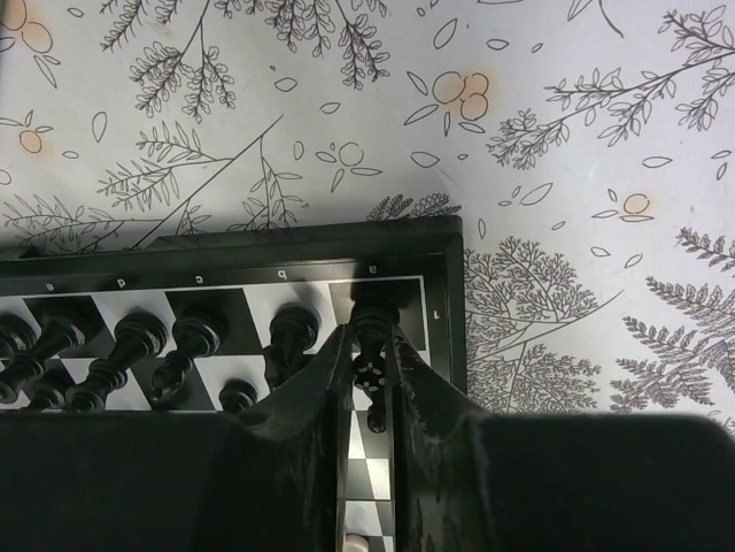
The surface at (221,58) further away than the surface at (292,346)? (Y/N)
N.
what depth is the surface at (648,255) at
About 15.4 cm.
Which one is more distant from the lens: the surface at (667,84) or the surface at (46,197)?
The surface at (46,197).
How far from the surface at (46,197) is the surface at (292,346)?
About 11.2 cm.
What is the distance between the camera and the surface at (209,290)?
About 16.3 cm.
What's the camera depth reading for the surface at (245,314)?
About 16.7 cm.
